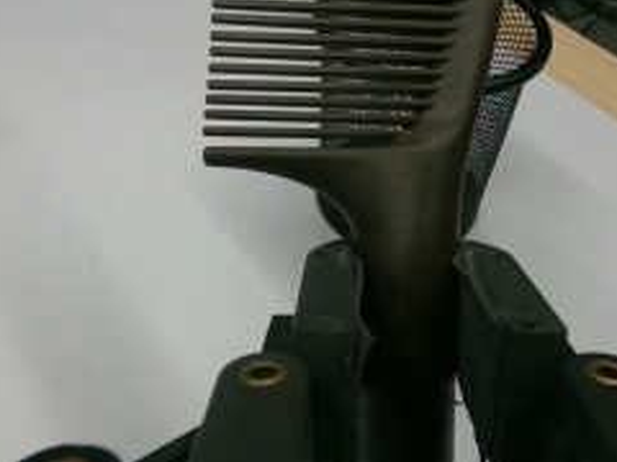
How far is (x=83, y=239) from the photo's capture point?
263mm

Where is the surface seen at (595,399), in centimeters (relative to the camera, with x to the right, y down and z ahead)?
(3.3, 1.9, 6.0)

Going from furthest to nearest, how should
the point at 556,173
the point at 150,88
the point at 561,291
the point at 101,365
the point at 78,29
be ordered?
the point at 78,29, the point at 150,88, the point at 556,173, the point at 561,291, the point at 101,365

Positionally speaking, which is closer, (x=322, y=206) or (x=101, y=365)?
(x=101, y=365)

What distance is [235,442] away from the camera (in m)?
0.057

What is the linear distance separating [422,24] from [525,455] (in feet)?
0.201

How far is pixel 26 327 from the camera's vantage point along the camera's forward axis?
0.769 ft

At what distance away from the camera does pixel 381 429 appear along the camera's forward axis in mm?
85

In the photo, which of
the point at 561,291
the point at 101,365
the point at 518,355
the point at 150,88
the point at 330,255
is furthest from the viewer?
the point at 150,88

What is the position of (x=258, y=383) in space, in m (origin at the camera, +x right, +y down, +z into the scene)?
(-0.006, 0.018, 0.065)

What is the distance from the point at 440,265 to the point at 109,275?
0.656 feet

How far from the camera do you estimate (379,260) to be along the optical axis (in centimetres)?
8.3

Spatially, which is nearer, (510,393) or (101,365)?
(510,393)

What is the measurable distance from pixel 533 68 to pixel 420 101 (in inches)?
5.27

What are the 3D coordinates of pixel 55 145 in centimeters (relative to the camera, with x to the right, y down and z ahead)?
(-13.0, -4.4, 30.3)

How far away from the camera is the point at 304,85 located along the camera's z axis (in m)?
0.080

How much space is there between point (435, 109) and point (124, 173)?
23.9 centimetres

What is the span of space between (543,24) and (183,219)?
17.8 centimetres

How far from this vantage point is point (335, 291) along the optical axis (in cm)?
7.7

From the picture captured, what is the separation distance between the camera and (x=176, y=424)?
20.9 cm

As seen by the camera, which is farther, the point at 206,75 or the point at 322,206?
the point at 206,75

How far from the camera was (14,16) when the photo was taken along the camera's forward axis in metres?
0.377

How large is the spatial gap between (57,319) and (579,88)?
0.353 metres
